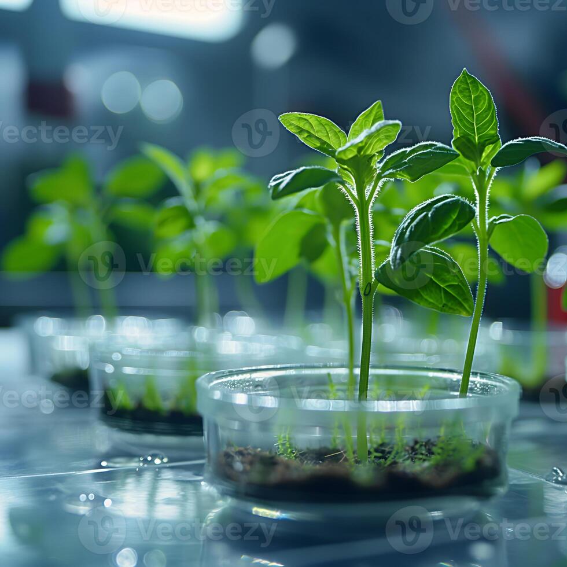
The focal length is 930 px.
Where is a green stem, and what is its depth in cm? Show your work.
Location: (366, 306)
Opposite edges: (364, 184), (364, 460)
Size in pixels = 460 - 184 = 276 px
Actual size: about 7.8 cm
Depth = focal length * actual size / size in pixels = 930 * 7.8 / 276 = 26.3 cm
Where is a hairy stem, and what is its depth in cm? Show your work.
Location: (483, 269)
Opposite edges: (467, 395), (485, 170)
Size in pixels = sqrt((485 - 467)^2 + (395 - 170)^2) = 226 px
Actual size: about 6.5 cm
Depth = focal length * actual size / size in pixels = 930 * 6.5 / 226 = 26.7 cm
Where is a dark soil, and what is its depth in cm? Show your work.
Location: (358, 479)
Opposite edges: (217, 473), (502, 473)
Size in pixels = 502 - 217 = 285 px
Actual size: about 7.5 cm
Depth = focal length * actual size / size in pixels = 930 * 7.5 / 285 = 24.5 cm
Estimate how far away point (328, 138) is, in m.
0.271
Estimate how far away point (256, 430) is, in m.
0.246
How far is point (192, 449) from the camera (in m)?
0.337
